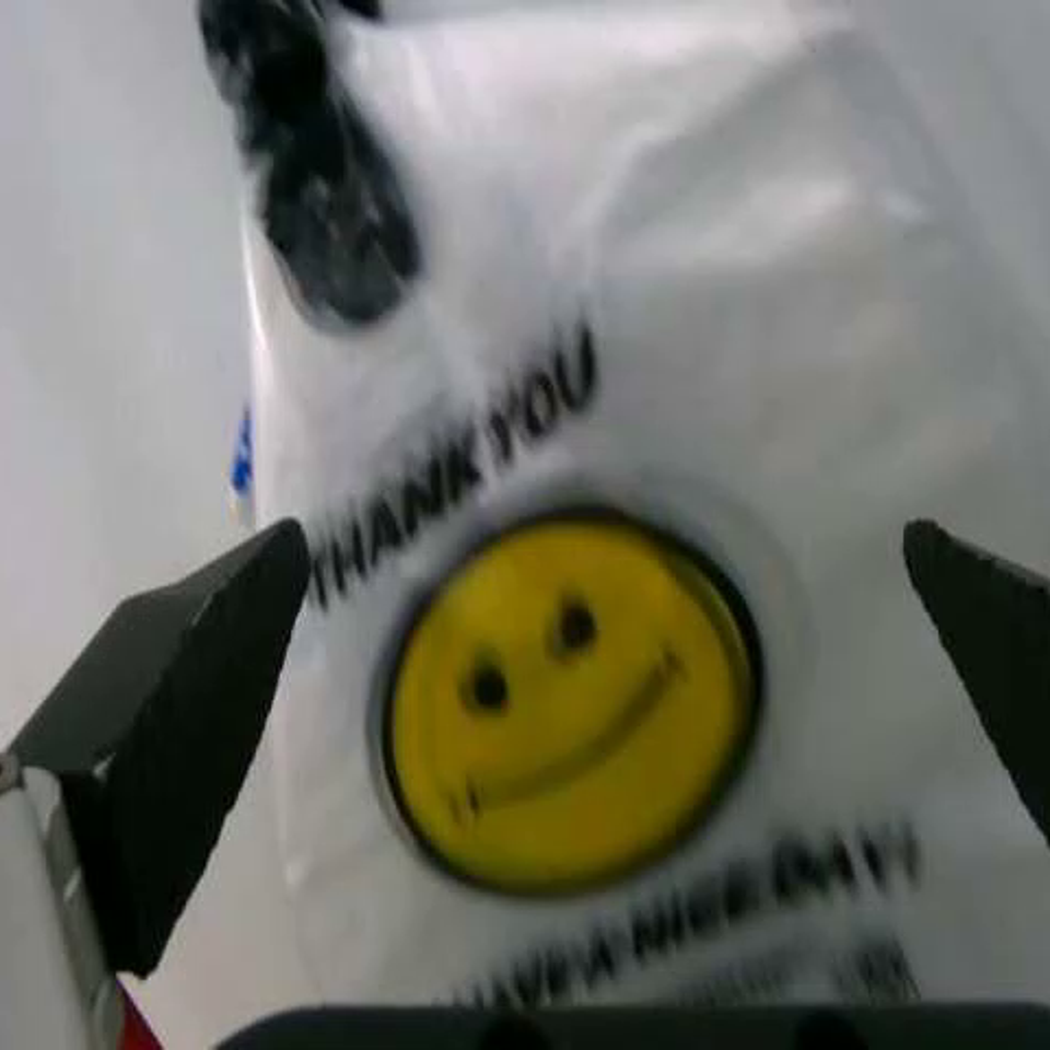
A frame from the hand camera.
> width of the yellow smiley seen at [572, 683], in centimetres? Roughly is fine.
14 cm
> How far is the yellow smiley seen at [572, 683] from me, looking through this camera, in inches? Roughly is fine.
10 in
